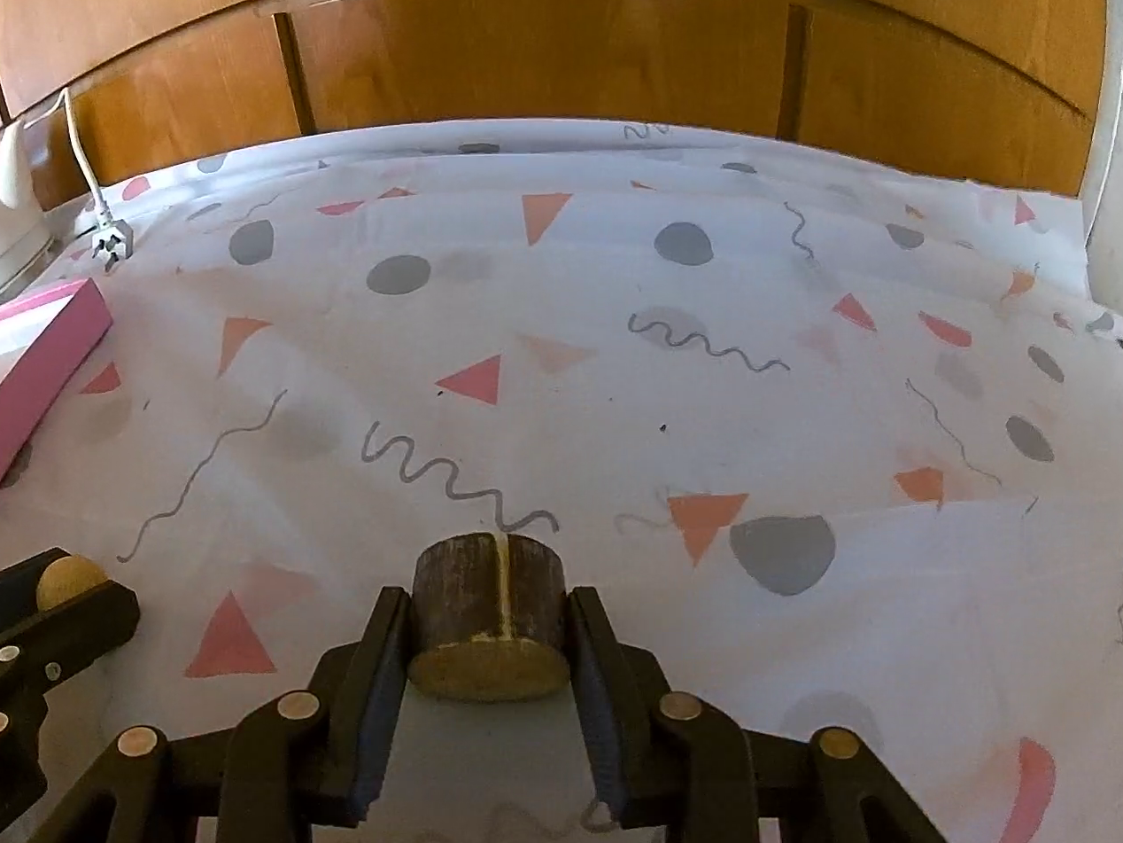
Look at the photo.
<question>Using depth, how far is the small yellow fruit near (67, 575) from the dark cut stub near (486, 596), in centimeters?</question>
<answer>Around 12.2 centimeters.</answer>
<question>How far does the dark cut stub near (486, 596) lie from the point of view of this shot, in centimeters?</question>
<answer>Estimated at 10.0 centimeters.</answer>
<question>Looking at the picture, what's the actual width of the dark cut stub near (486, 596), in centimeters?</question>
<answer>I'd put it at 2.9 centimeters.</answer>
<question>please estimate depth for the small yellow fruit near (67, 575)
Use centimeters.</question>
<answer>That's 12.0 centimeters.</answer>
